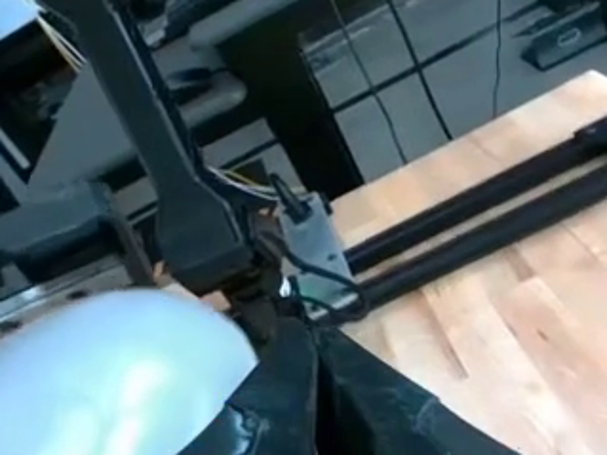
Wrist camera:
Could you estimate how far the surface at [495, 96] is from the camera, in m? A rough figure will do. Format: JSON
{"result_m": 2.18}

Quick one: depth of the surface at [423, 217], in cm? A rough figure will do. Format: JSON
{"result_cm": 60}

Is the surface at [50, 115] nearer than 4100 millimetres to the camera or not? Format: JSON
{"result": true}

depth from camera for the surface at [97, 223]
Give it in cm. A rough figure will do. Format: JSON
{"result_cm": 15}

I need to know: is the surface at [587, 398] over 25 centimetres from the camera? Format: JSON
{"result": true}

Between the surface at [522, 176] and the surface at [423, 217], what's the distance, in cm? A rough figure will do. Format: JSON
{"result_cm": 10}

